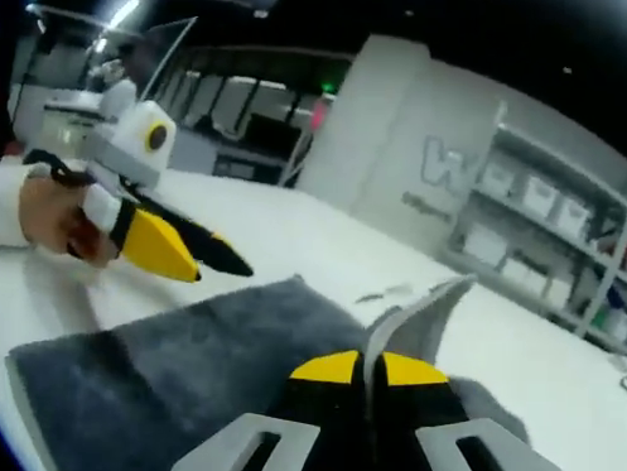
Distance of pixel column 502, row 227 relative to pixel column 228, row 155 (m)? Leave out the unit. 2.67
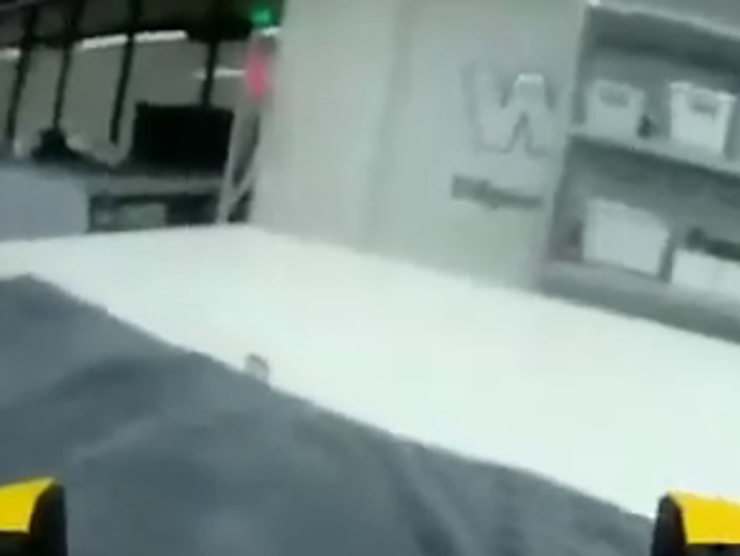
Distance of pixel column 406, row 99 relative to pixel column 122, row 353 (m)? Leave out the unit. 2.67
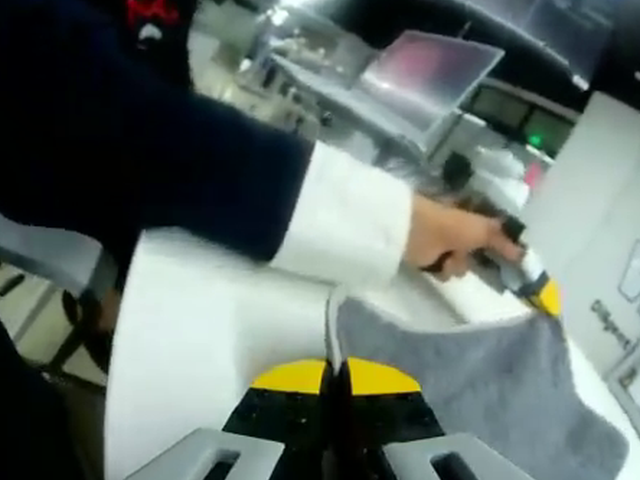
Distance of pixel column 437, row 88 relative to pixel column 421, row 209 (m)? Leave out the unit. 0.37
